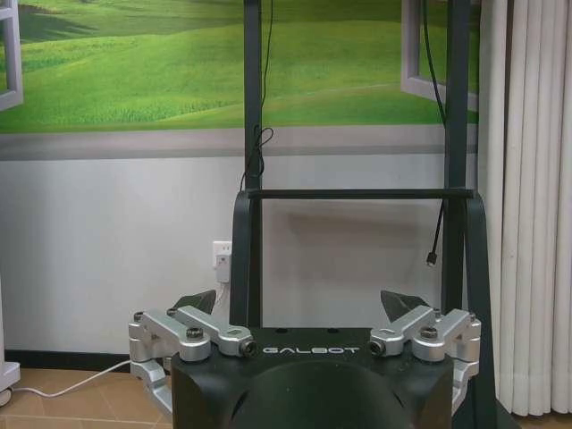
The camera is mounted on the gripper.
how far apart point (x=105, y=63) and point (x=410, y=167)
Answer in cm. Answer: 97.3 cm
What depth does the camera see point (x=412, y=51) at in cm? Answer: 99.3 cm
What's the 3D distance point (x=37, y=215) to point (x=412, y=51) in cm? Answer: 125.6 cm
